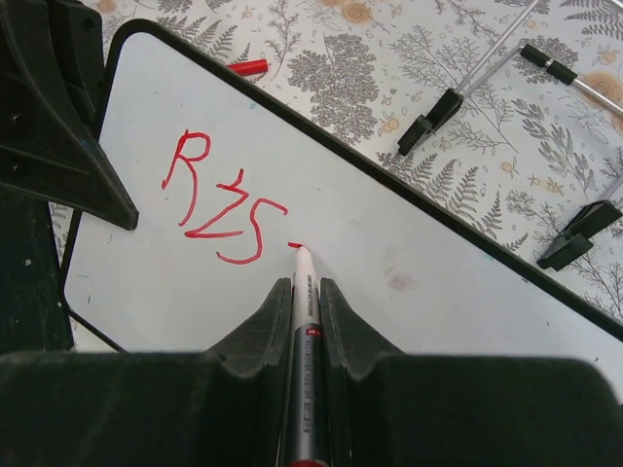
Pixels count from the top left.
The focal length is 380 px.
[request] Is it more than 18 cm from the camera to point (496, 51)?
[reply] yes
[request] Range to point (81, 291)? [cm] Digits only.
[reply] 25
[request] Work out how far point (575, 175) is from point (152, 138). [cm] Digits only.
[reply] 34
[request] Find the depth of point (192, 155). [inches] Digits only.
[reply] 8
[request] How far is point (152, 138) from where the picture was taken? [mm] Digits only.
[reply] 198
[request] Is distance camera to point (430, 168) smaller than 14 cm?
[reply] no
